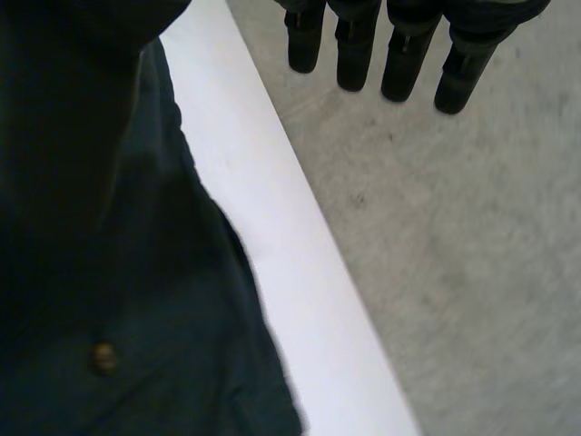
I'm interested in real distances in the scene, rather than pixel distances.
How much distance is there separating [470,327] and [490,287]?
74mm

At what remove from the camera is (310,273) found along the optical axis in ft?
1.653

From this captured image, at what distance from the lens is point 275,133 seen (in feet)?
2.065

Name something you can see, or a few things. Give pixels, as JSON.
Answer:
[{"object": "garment", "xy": [137, 345]}]

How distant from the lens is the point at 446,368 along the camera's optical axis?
0.595 m

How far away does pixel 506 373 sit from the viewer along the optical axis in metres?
0.559

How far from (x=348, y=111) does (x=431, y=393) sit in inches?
20.11

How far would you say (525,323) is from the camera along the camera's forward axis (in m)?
0.543

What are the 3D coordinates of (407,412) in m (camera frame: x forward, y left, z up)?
(0.607, -0.205, -0.339)

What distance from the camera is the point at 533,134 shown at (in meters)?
0.523

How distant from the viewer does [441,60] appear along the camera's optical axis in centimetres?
56.7

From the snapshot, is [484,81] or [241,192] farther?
[484,81]

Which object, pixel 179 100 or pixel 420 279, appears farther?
pixel 420 279

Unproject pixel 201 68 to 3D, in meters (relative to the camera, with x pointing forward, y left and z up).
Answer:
(0.481, 0.116, 0.198)

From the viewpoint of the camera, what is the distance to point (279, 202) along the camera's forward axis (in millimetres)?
517

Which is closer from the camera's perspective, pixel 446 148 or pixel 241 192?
pixel 241 192

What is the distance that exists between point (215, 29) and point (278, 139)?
0.686ft

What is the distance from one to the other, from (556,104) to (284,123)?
1.415ft
